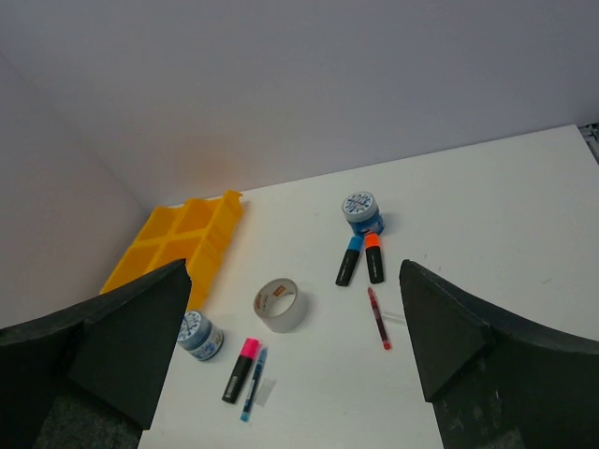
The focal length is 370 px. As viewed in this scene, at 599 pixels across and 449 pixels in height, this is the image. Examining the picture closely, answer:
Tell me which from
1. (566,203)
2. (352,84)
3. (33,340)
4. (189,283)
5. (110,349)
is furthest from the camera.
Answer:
(352,84)

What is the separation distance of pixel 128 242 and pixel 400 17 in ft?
3.068

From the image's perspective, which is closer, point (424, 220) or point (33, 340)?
point (33, 340)

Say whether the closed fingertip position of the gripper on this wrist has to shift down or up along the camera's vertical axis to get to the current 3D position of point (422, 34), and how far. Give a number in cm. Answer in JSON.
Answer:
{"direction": "up", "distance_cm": 35.1}

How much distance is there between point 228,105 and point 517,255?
648 millimetres

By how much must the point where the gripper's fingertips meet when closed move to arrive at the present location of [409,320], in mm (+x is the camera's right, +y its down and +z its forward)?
(44, 18, -12)

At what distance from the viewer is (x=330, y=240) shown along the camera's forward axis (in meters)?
0.745

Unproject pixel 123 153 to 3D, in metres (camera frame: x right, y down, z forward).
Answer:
(-0.510, -0.188, 1.008)

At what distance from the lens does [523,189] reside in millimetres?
644

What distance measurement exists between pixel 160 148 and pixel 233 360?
60.5 cm

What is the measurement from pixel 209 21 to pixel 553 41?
0.615m

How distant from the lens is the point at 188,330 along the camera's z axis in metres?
0.626

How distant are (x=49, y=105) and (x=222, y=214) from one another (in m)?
0.543

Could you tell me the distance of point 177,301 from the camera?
13.6cm

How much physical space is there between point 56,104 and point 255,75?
0.550m

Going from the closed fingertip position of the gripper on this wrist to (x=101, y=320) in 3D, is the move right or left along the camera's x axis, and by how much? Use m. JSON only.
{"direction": "left", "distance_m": 0.043}

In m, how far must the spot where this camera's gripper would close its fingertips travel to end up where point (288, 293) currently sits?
0.543

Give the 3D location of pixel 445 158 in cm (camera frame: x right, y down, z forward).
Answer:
(29.5, -13.6, 78.5)

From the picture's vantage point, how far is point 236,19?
2.249 ft

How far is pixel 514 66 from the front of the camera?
653 millimetres

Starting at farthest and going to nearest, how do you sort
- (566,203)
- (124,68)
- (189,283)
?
(124,68)
(566,203)
(189,283)

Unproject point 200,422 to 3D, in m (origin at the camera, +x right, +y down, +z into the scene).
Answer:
(-0.168, 0.316, 0.573)

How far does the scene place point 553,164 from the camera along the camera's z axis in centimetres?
65.8

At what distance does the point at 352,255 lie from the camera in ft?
2.208

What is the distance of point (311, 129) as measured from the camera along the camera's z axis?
0.834 m

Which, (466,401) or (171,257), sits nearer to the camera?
(466,401)

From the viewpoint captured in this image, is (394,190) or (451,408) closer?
(451,408)
